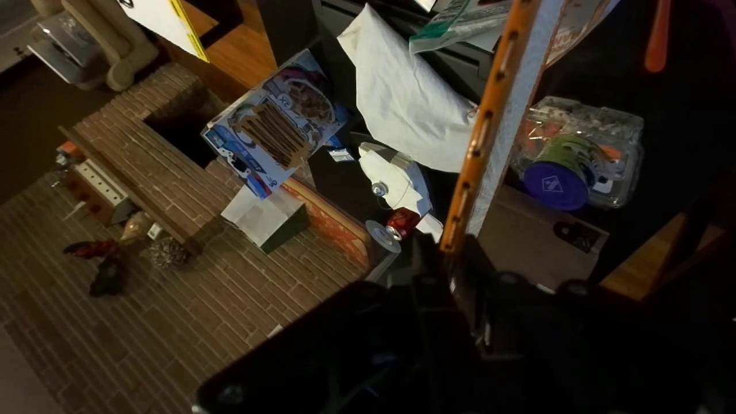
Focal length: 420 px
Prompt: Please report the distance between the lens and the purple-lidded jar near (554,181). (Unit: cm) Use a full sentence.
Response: Looking through the camera, the purple-lidded jar near (554,181) is about 56.3 centimetres away.

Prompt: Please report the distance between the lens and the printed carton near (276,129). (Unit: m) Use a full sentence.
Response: The printed carton near (276,129) sits 0.950 metres from the camera.

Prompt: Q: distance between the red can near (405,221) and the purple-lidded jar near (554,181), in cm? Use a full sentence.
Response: The real-world distance between the red can near (405,221) and the purple-lidded jar near (554,181) is approximately 56.8 centimetres.

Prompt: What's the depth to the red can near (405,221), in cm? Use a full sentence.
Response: Looking through the camera, the red can near (405,221) is about 110.5 centimetres away.

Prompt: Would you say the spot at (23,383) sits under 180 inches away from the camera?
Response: yep

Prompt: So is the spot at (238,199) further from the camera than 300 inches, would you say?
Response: nope

